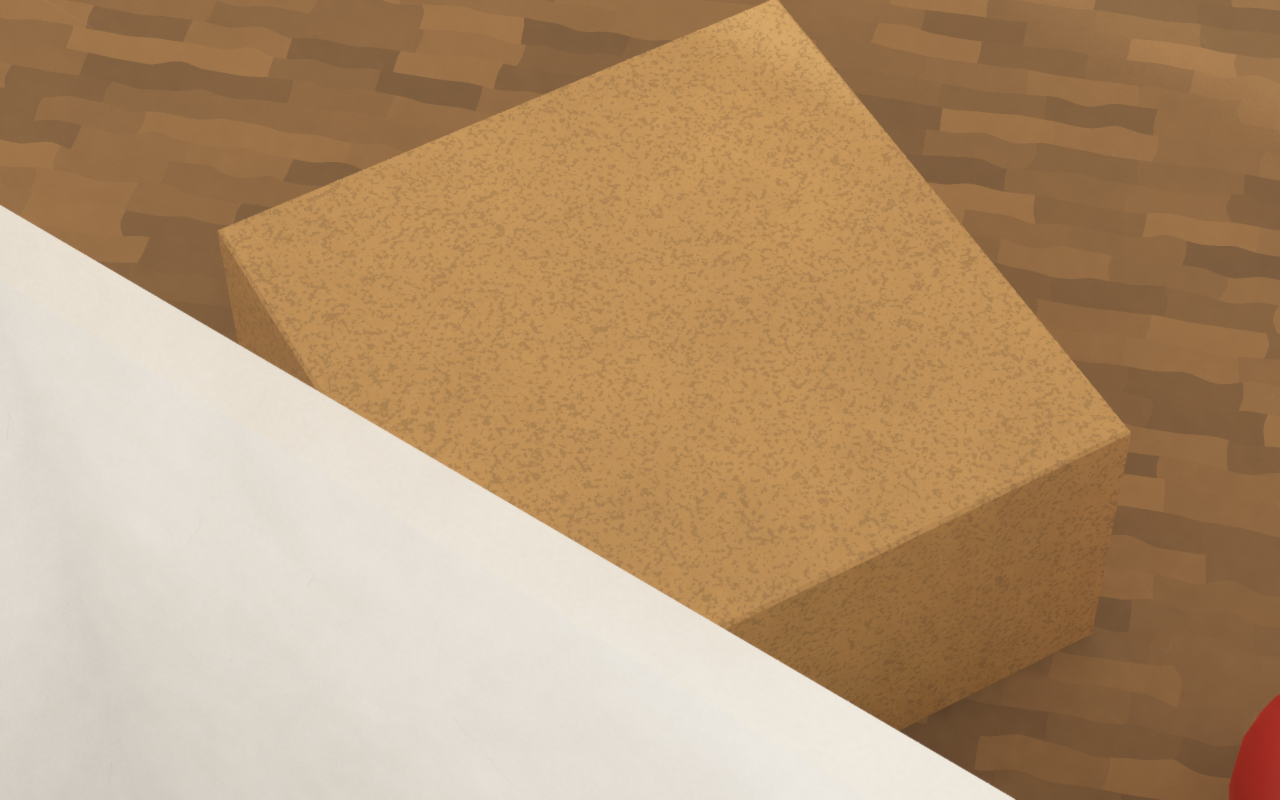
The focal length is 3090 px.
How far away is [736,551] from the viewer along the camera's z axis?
0.627 meters

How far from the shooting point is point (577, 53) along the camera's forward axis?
0.819 metres

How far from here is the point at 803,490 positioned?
2.088ft

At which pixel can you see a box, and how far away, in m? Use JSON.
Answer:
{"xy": [718, 361], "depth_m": 0.657}

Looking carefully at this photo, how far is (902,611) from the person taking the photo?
2.136 feet

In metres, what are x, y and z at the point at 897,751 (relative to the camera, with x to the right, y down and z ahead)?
(0.036, 0.050, 0.437)

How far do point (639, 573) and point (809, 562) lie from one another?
0.113 feet

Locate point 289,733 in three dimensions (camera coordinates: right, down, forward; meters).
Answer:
(-0.062, 0.059, 0.550)

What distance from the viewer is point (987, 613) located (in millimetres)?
672

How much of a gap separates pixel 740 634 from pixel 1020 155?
0.220 m

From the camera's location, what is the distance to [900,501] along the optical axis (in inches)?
24.98

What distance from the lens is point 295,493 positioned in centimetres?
47.9

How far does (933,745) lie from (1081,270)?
144 millimetres

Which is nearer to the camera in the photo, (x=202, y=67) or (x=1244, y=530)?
(x=1244, y=530)

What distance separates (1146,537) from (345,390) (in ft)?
0.648

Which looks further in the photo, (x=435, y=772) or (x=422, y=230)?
(x=422, y=230)

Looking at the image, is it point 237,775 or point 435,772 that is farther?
point 237,775

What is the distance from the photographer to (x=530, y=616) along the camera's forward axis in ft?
1.503
